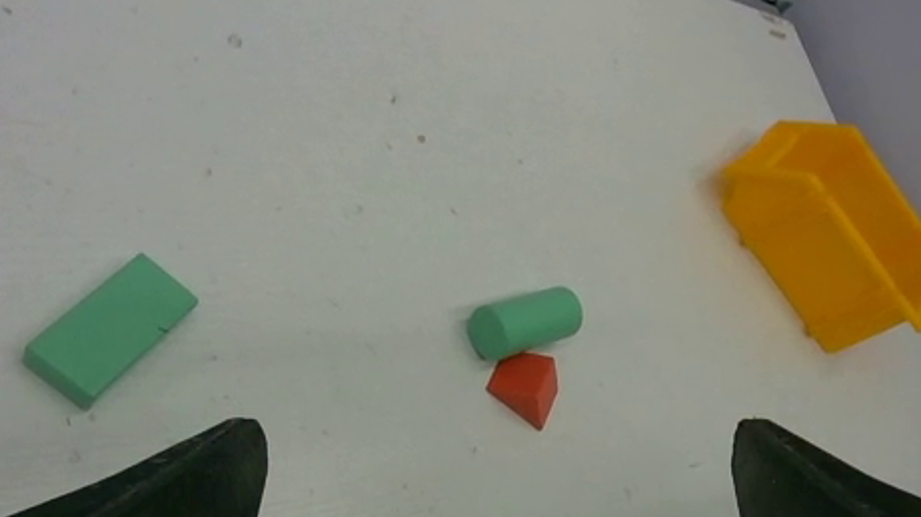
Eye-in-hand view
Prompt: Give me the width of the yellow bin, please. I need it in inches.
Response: I'd put it at 7.4 inches.

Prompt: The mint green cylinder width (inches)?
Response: Looks like 1.0 inches.

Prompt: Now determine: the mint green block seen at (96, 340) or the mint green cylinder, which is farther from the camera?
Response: It's the mint green cylinder.

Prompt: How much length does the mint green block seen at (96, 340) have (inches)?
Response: 2.4 inches or so.

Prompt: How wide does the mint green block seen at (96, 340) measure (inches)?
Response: I'd estimate 1.2 inches.

